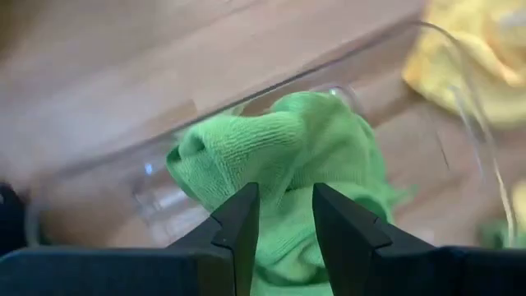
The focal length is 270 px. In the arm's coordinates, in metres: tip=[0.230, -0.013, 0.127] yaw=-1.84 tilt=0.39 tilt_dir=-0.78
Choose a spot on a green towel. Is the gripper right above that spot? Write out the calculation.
Green towel: at (283, 160)
Going straight down, the gripper lands at: (263, 180)
Gap right in the image ≈ 0.010 m
Gap up in the image ≈ 0.012 m
Image right, in the arm's axes = (cos(yaw), sin(yaw)) = (cos(-1.84), sin(-1.84)) = (-0.266, -0.964)
Image up, in the arm's axes = (-sin(yaw), cos(yaw)) = (0.964, -0.266)
Move = gap right × image right + gap up × image up = 0.010 × (-0.266, -0.964) + 0.012 × (0.964, -0.266) = (0.009, -0.013) m
Target = tip + move = (0.230, -0.013) + (0.009, -0.013) = (0.239, -0.026) m
Distance to move = √(0.009² + (-0.013)²) = 0.016 m
Lined up (within 0.02 m)? 0.016 < 0.02, so yes
